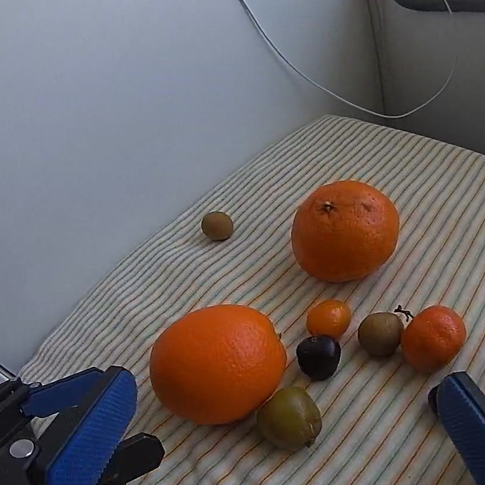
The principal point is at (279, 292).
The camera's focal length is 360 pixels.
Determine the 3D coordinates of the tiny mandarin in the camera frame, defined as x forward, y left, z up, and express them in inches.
(8.4, -1.1, -1.1)
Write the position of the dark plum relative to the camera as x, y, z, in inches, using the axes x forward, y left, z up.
(7.8, -0.8, -1.9)
